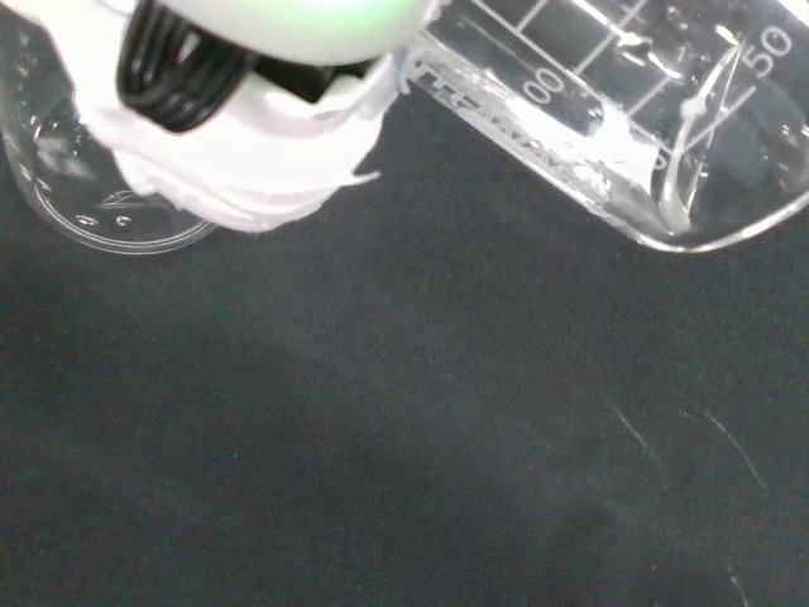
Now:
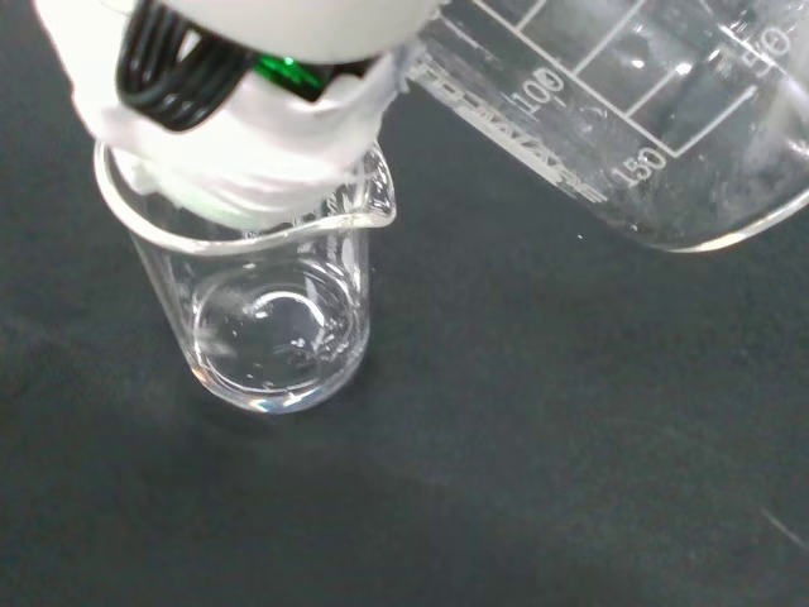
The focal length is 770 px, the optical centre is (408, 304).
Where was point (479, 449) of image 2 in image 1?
[359, 323]
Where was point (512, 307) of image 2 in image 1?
[406, 174]
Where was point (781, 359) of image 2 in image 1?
[651, 267]
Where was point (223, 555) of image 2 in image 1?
[53, 413]
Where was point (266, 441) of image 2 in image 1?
[113, 286]
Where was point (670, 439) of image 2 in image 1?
[544, 333]
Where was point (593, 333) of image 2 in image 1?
[485, 215]
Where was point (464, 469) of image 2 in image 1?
[341, 343]
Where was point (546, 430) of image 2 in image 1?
[428, 311]
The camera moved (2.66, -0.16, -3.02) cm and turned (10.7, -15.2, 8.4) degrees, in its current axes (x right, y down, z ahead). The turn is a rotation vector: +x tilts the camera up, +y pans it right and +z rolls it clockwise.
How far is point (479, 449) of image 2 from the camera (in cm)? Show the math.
In image 1: (359, 323)
Lens distortion: small
Corrected for the turn = (359, 323) rotated by (-10.7, 15.2, -8.4) degrees = (581, 463)
Shift in x = 581 - 479 = 102 px
Pixels from centre = 581 - 408 = 173 px
Depth = (focal length * move right - pixels from centre * move ahead) / shift = (770 * 2.66 - 173 * (-3.02)) / 102 = (2048.2 - (-522.46)) / 102 = 2570.66 / 102 = 25.2 cm
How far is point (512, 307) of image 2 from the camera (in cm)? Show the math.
In image 1: (406, 174)
Lens distortion: small
Corrected for the turn = (406, 174) rotated by (-10.7, 15.2, -8.4) degrees = (604, 304)
Shift in x = 604 - 512 = 92 px
Pixels from centre = 604 - 408 = 196 px
Depth = (focal length * move right - pixels from centre * move ahead) / shift = (770 * 2.66 - 196 * (-3.02)) / 92 = (2048.2 - (-591.92)) / 92 = 2640.12 / 92 = 28.7 cm
